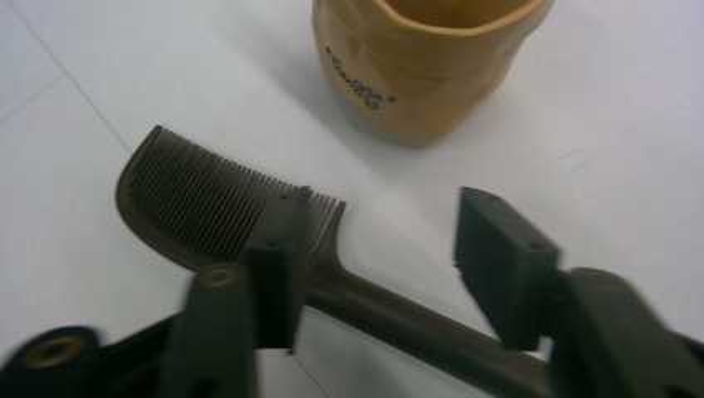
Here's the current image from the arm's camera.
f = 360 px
Give the depth of pixel (x=454, y=160) relative to the camera. -> 164 millimetres
Quick one: pixel (x=63, y=228) or pixel (x=317, y=287), which is farther out from the camera? -> pixel (x=63, y=228)
Quick check: how far is pixel (x=454, y=160) from pixel (x=63, y=228)? -> 186 millimetres
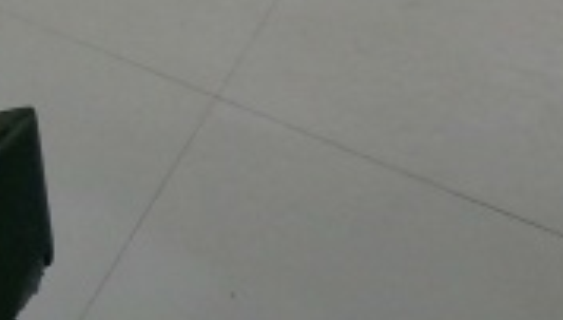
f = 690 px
Give the depth of pixel (x=292, y=172) relative to the camera. -> 198 millimetres
Quick one: pixel (x=403, y=299) or pixel (x=308, y=14), which is farther out from the camera? -> pixel (x=308, y=14)
Quick check: how far is pixel (x=362, y=93) from pixel (x=321, y=99)? -> 12 millimetres
